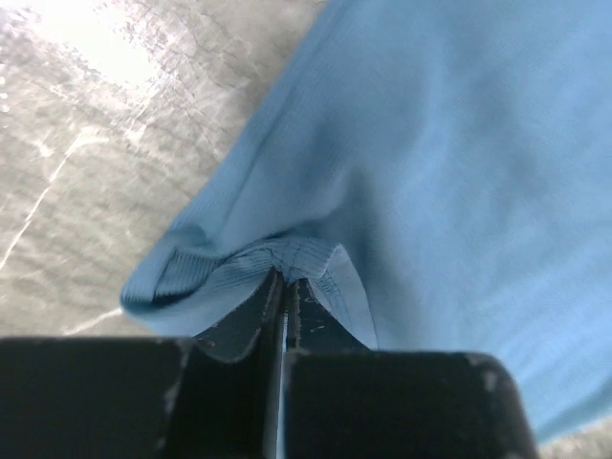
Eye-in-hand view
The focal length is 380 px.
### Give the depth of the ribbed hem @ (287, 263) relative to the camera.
From where the picture was taken, the ribbed hem @ (287, 263) is about 15.2 centimeters away.

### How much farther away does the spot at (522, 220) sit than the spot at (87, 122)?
The spot at (522, 220) sits deeper in the scene than the spot at (87, 122), by 4.9 centimeters.

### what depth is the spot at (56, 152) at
From the lens, the spot at (56, 152) is about 12.4 centimeters away.

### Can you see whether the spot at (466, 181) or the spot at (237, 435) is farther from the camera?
Between the spot at (466, 181) and the spot at (237, 435), the more distant from the lens is the spot at (466, 181).

